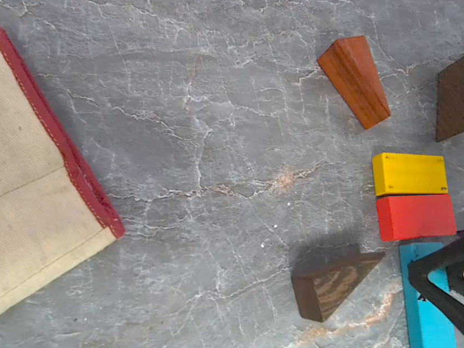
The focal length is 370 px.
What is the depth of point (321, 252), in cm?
26.4
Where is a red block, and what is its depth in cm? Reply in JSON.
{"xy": [414, 216], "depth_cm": 27.7}
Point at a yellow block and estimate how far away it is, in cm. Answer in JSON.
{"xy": [407, 175], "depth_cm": 28.2}
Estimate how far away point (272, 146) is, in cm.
26.7
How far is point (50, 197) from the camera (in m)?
0.203
